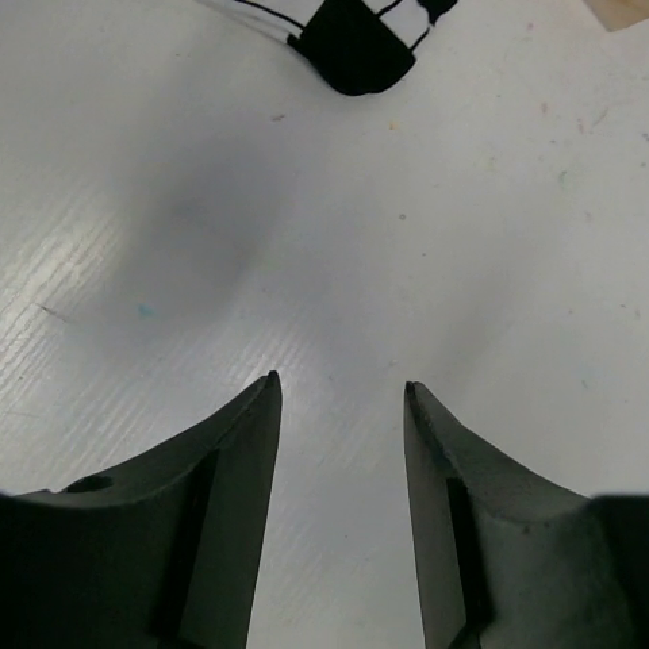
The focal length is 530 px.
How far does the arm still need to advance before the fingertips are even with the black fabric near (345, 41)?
Still 0.16 m.
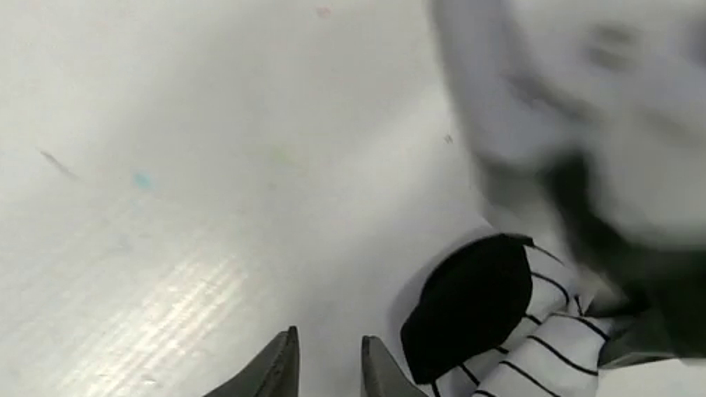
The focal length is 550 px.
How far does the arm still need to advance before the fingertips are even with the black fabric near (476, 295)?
Still 0.06 m.
